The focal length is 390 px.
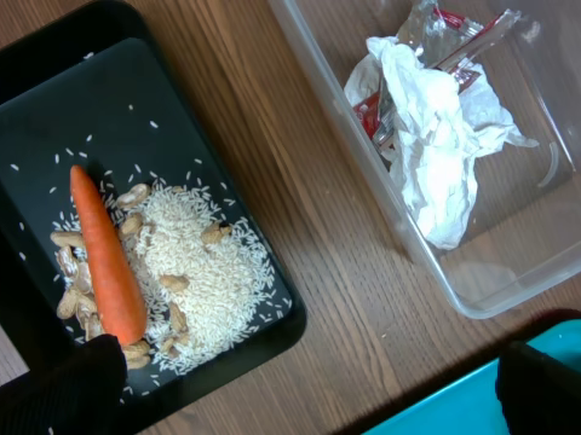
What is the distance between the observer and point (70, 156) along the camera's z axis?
12.06 inches

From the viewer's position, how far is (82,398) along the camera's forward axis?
8.1 cm

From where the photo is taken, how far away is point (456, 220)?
11.69 inches

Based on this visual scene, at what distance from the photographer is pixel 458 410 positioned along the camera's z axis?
0.323m

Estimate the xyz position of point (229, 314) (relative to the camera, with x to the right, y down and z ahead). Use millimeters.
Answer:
(-47, 76, 311)

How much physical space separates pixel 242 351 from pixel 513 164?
0.268 meters

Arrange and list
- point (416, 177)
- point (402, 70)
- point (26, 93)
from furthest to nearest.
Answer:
point (26, 93), point (416, 177), point (402, 70)

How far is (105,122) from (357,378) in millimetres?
285

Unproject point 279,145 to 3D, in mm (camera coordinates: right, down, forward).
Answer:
(-9, -57, 311)

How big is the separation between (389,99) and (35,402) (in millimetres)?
228

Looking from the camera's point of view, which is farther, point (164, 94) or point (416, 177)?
point (164, 94)

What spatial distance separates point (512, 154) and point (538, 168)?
0.026 meters

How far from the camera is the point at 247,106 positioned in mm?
308

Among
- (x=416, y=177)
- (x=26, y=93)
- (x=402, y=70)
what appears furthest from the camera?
(x=26, y=93)

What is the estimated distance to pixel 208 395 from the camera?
1.058 ft

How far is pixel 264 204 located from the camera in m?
0.313

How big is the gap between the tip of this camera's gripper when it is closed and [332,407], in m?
0.262

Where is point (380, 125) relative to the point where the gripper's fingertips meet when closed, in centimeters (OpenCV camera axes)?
(6.0, -10.1, 18.5)

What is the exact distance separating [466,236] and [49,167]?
1.094 ft

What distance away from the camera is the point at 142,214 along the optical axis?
306 millimetres

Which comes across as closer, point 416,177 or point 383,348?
point 416,177

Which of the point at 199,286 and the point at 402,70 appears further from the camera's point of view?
the point at 199,286

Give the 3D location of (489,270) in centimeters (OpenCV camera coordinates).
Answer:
(16.8, 4.4, 32.1)

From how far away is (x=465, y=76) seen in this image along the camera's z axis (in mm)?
294

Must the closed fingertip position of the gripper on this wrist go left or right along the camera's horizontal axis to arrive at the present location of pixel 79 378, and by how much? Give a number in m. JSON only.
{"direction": "left", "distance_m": 0.046}

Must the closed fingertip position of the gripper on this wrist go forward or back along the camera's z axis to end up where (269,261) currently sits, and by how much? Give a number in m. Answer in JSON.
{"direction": "forward", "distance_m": 0.217}

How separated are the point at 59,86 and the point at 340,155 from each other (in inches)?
8.61
